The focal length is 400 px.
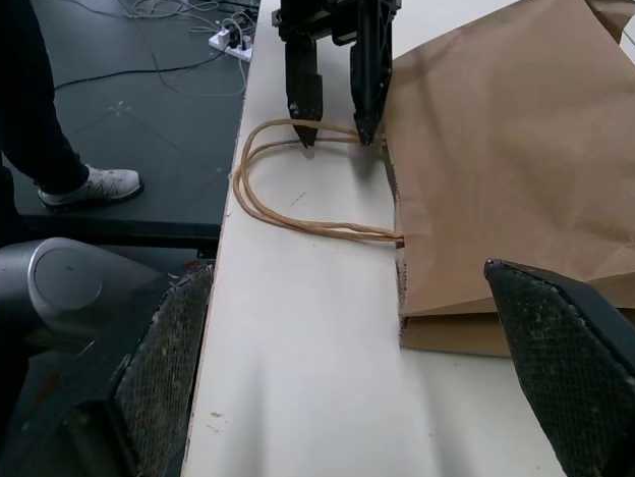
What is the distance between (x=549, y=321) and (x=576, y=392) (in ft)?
0.044

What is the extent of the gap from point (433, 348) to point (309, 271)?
0.241 feet

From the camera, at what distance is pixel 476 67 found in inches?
9.91

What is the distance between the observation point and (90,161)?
3.853 feet

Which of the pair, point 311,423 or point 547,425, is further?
point 311,423

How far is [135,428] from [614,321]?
80 millimetres

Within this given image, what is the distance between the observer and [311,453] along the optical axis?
0.166 m

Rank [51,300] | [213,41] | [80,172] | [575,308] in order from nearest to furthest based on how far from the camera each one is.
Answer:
[575,308] < [51,300] < [80,172] < [213,41]

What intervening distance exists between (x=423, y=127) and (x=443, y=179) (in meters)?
0.045

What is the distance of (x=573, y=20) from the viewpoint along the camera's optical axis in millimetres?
228

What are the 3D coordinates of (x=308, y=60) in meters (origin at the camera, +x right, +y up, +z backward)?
(-0.006, 0.117, -0.262)

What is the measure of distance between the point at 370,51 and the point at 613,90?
0.122 meters

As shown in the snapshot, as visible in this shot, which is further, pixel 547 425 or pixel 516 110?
pixel 516 110

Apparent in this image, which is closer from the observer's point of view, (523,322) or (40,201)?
(523,322)

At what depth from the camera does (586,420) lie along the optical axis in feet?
0.219

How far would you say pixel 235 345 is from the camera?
0.618 feet

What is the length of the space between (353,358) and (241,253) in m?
0.081

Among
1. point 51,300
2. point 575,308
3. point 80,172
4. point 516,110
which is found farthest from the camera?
point 80,172

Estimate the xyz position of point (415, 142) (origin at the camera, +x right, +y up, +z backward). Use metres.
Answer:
(0.063, 0.062, -0.257)

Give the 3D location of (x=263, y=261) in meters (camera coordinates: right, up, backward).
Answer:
(-0.030, -0.012, -0.218)

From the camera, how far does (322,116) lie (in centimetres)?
27.8

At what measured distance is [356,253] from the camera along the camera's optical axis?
228 mm

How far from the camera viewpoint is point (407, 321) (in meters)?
0.201
